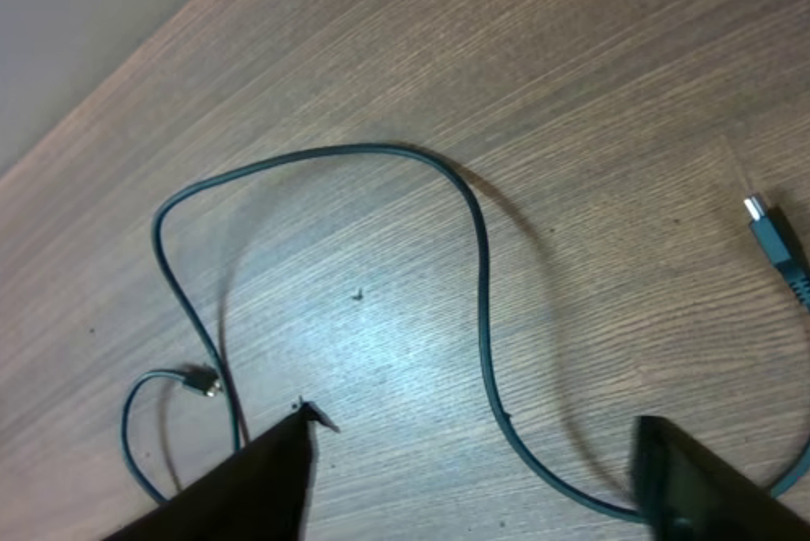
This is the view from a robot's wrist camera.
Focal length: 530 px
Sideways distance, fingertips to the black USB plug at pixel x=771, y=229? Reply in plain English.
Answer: 0.122 m right to line up with the black USB plug at pixel x=771, y=229.
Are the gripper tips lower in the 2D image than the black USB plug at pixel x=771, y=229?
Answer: Yes.
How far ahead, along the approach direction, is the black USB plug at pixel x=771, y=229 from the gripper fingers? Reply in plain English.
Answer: It's 0.133 m.
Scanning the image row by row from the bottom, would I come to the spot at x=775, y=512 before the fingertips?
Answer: Yes.
